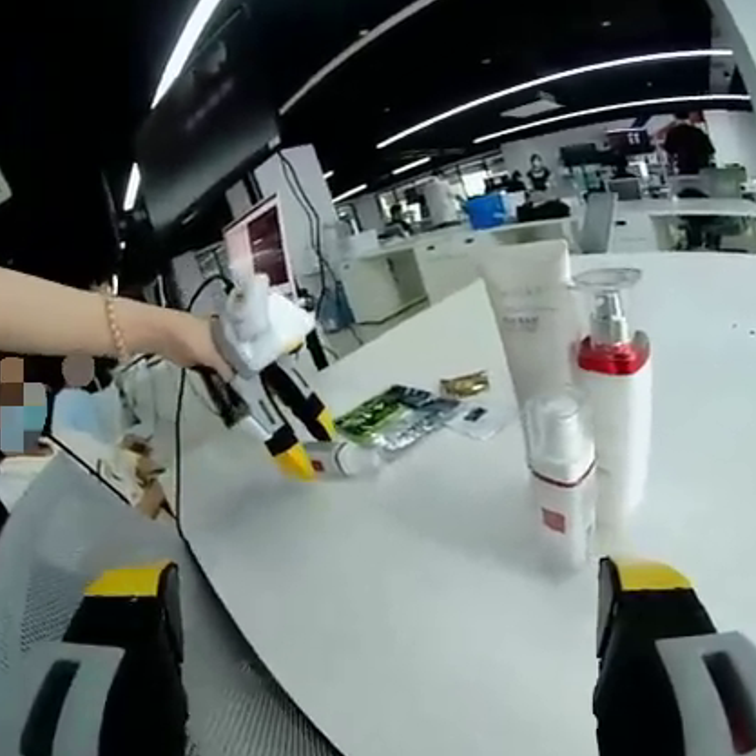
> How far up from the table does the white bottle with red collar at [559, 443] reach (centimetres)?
12.2
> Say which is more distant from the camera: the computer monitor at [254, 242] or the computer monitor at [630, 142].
computer monitor at [630, 142]
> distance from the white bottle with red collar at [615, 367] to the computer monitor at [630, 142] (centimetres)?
542.8
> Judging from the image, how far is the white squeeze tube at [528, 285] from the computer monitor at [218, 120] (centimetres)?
74.5
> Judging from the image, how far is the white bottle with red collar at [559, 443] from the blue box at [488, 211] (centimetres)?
293.0
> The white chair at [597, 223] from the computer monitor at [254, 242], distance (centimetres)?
186.8
